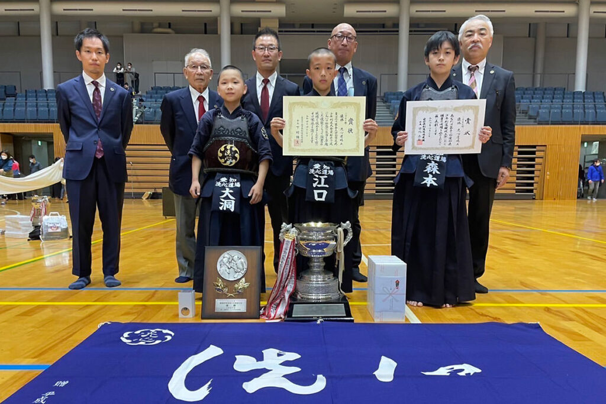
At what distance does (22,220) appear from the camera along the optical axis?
5406 millimetres

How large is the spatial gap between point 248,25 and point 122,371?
58.1ft

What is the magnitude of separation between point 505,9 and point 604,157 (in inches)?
263

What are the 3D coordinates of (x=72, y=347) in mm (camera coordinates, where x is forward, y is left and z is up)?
(1874, 1126, -711)

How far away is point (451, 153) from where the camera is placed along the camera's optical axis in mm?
2396

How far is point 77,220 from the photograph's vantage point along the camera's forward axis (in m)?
2.80

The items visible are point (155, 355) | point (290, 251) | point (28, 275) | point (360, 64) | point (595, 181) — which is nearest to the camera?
point (155, 355)

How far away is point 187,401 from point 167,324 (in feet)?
2.57

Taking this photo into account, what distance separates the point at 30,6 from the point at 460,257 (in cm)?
1740

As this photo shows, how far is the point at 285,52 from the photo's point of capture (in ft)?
54.1

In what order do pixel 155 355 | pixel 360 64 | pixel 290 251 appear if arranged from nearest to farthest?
pixel 155 355, pixel 290 251, pixel 360 64

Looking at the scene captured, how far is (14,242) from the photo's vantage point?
500 centimetres

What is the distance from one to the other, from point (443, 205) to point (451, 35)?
1.03 meters

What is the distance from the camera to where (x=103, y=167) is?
9.30ft

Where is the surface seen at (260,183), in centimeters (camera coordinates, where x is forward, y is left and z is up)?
(244, 27, 12)

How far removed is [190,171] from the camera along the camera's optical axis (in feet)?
9.53

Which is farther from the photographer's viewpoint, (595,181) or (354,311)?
(595,181)

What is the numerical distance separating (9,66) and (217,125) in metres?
19.7

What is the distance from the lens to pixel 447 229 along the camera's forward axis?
2482 millimetres

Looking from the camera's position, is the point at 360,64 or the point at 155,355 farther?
the point at 360,64

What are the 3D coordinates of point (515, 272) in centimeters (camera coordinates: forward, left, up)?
(343, -190, -63)

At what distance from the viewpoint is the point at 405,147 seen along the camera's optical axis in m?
2.42
